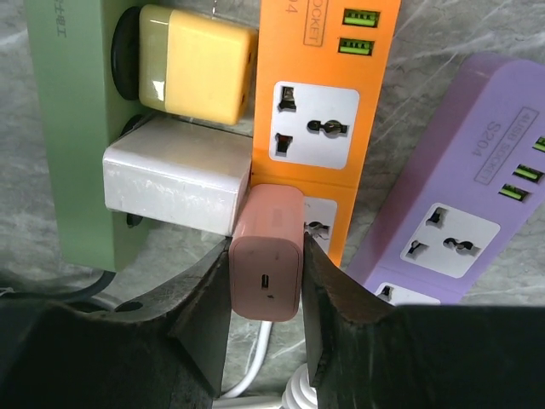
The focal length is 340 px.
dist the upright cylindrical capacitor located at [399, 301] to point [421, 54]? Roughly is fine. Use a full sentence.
This photo doesn't show any upright cylindrical capacitor.
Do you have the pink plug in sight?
yes
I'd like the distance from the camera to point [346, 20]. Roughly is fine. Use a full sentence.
The photo places point [346, 20] at a depth of 12 centimeters.
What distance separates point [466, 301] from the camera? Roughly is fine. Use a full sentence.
The distance between the camera and point [466, 301] comes out to 21 centimeters.
